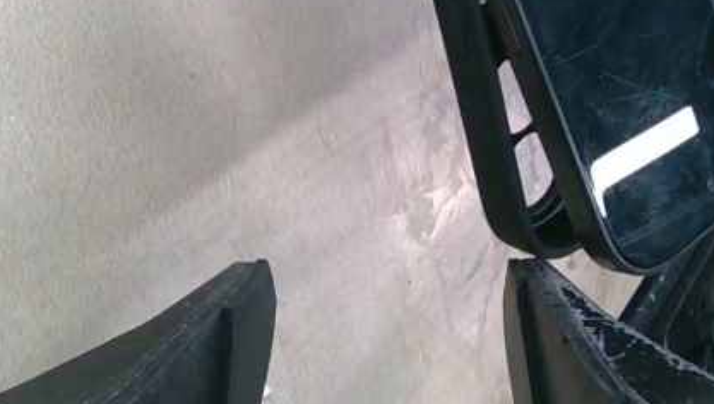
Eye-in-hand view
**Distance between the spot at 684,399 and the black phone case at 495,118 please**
5.6 centimeters

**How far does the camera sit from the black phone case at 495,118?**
11.8 centimeters

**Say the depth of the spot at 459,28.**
11.5 centimeters

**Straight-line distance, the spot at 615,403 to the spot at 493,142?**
5.3 centimeters

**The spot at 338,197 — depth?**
22.4 centimeters

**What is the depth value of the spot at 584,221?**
12.0 centimeters

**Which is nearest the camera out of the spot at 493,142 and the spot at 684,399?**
the spot at 684,399

